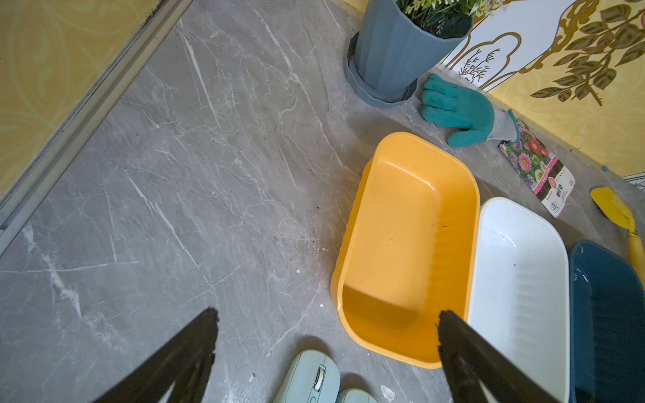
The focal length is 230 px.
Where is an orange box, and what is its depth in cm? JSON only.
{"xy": [401, 276], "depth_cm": 31.9}
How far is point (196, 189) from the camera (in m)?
0.274
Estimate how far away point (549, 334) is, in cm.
31.3
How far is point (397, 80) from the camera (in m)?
0.335
